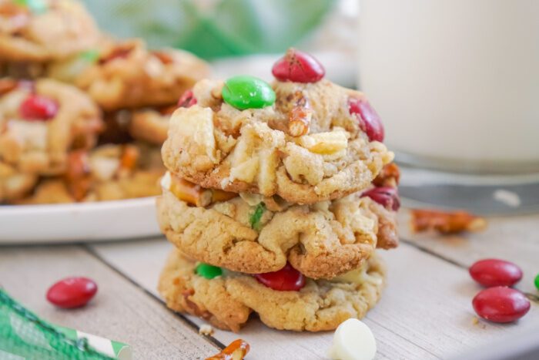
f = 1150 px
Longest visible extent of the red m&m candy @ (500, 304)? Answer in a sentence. In real life, the red m&m candy @ (500, 304) is about 0.6 inches long.
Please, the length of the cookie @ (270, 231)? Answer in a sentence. In the real world, the longest dimension of the cookie @ (270, 231) is about 2.4 inches.
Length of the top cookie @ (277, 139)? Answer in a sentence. The physical length of the top cookie @ (277, 139) comes to roughly 2.2 inches.
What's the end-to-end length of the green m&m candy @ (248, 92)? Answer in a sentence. The longest visible dimension of the green m&m candy @ (248, 92) is 0.5 inches.
